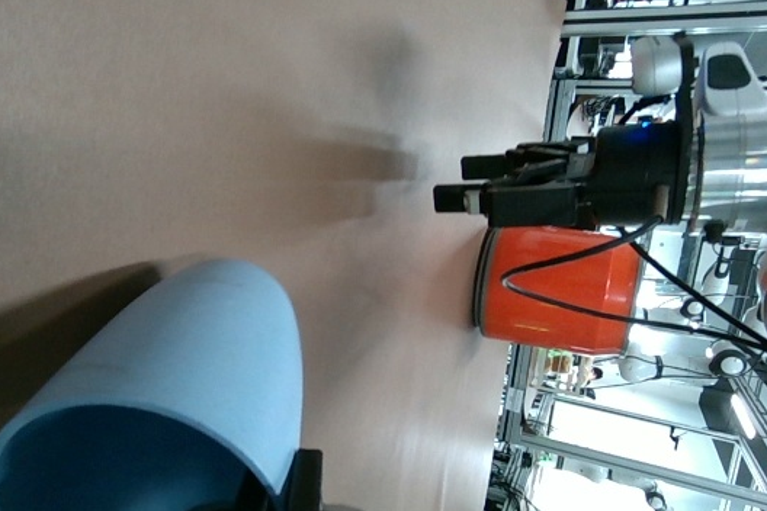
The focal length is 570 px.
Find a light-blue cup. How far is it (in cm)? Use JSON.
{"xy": [179, 399], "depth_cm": 12.4}
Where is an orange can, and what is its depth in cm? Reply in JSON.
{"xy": [599, 283], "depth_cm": 71.5}
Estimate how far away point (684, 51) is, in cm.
36.7
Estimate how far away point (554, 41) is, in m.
1.112
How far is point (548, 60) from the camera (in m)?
1.091
